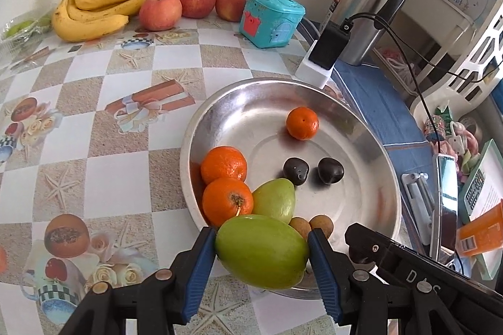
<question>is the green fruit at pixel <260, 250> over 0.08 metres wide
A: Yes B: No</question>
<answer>B</answer>
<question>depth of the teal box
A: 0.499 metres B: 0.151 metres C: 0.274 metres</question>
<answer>C</answer>
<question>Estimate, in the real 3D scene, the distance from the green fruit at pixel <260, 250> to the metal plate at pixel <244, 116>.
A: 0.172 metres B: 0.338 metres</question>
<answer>A</answer>
